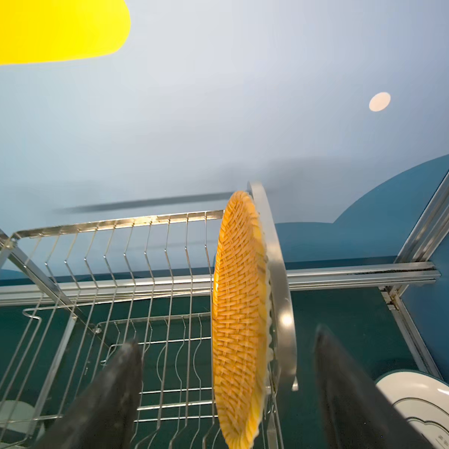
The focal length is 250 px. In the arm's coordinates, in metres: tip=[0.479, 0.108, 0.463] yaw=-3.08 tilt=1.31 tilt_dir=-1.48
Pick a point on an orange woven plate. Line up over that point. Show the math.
Orange woven plate: at (239, 318)
Spot straight below the gripper: (235, 419)
Error right in the image: about 0.008 m
Error up in the image: about 0.060 m
Image right, in the arm's axes = (cos(yaw), sin(yaw)) = (cos(-3.08), sin(-3.08)) = (-0.998, -0.062)
Image up, in the arm's axes = (-sin(yaw), cos(yaw)) = (0.062, -0.998)
Move = error right * image right + error up * image up = 0.008 * (-0.998, -0.062) + 0.060 * (0.062, -0.998) = (-0.004, -0.060) m
New position = tip + move = (0.479, 0.108) + (-0.004, -0.060) = (0.475, 0.048) m
Distance to move = sqrt((-0.004)^2 + (-0.060)^2) = 0.060 m
Lined up before moving (within 0.02 m)? 0.060 >= 0.02, so no
